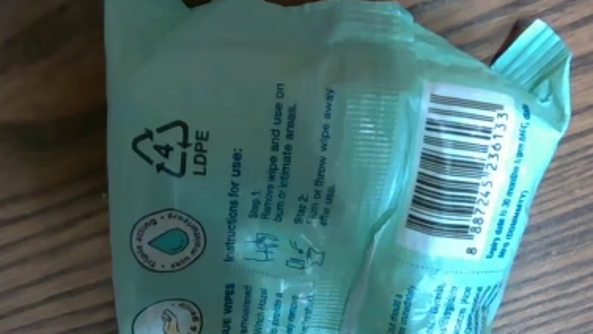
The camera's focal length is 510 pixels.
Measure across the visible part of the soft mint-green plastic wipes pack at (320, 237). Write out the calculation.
Physical size: about 7.2 cm
Edges: (110, 207), (510, 264)
Size in pixels = sqrt((510 - 110)^2 + (264 - 207)^2) = 404 px
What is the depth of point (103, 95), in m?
0.097
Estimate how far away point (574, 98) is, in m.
0.105
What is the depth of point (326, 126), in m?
0.080
